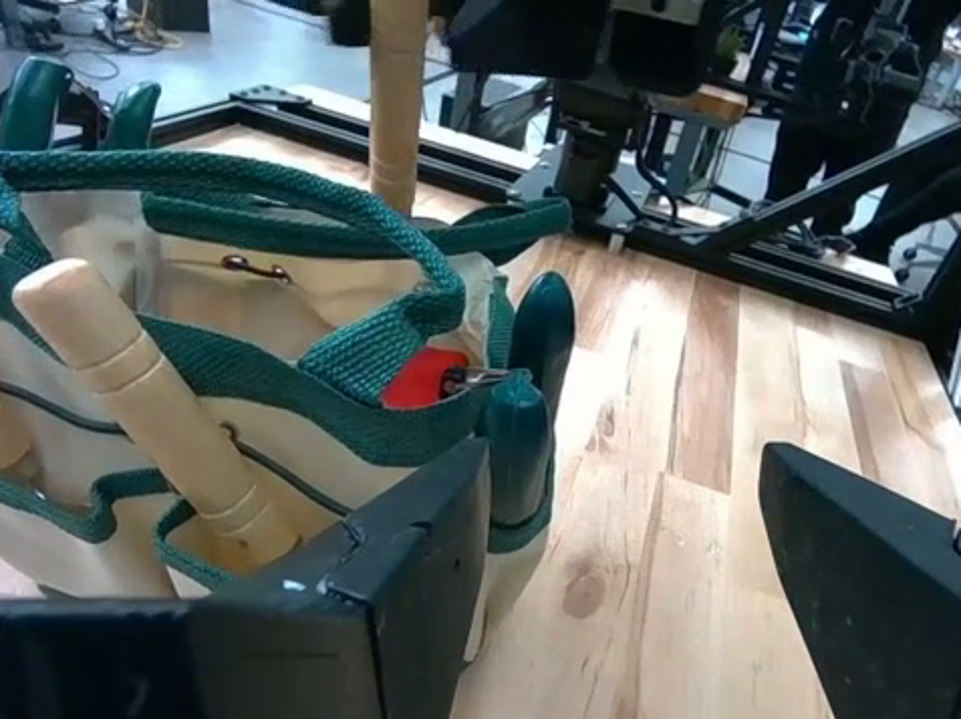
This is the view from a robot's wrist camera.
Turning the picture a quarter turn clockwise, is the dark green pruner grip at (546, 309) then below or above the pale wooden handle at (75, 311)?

below

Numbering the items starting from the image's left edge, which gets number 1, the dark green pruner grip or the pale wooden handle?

the pale wooden handle

